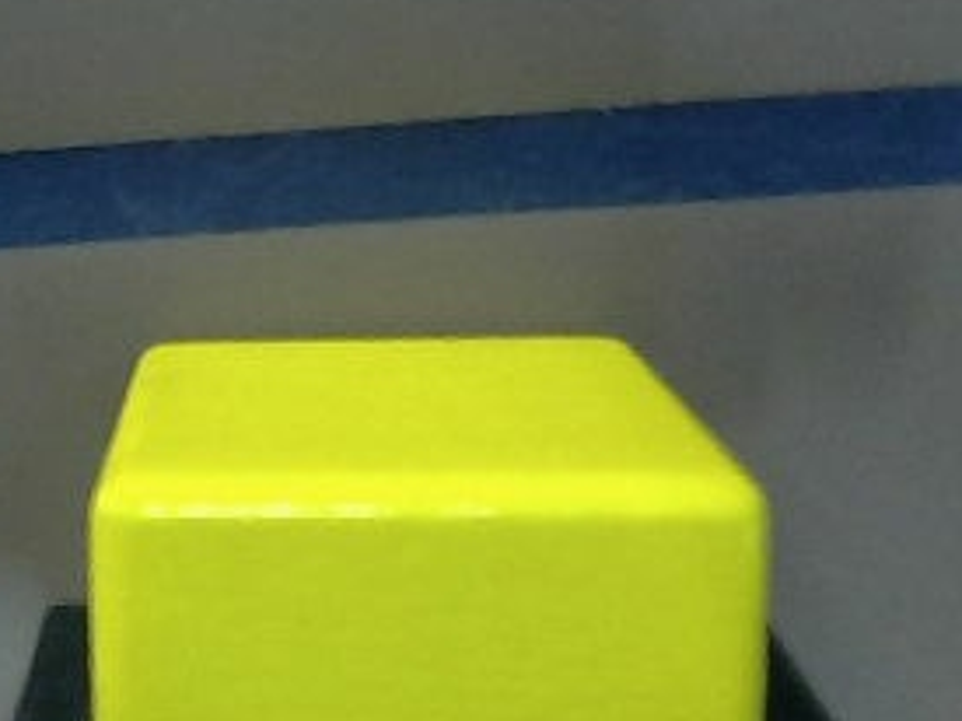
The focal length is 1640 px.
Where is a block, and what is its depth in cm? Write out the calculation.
Pixel: (425, 600)
Endpoints: (96, 675), (760, 675)
Size in pixels = 760 − 96 = 664 px
Actual size ≈ 5.1 cm
Distance from the camera = focal length × actual size ÷ size in pixels = 1640 × 5.1 ÷ 664 = 12.6 cm
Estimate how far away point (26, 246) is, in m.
0.172
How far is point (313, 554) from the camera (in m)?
0.125
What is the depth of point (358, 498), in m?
0.125
